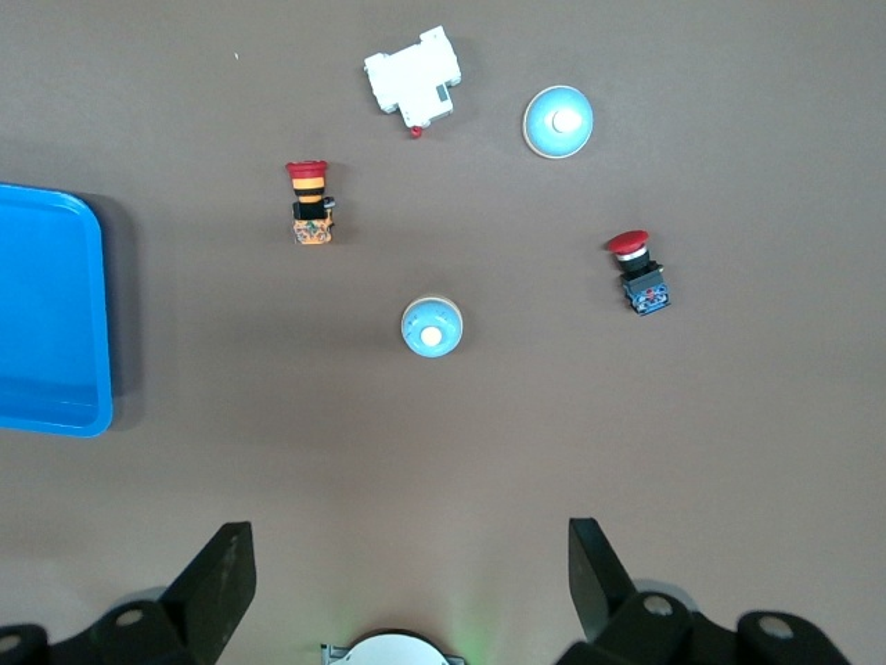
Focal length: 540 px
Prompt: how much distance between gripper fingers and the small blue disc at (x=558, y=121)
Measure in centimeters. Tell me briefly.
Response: Close to 40 cm.

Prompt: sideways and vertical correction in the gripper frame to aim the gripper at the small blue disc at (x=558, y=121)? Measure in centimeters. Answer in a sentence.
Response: You'd move 11 cm to the right and 21 cm up.

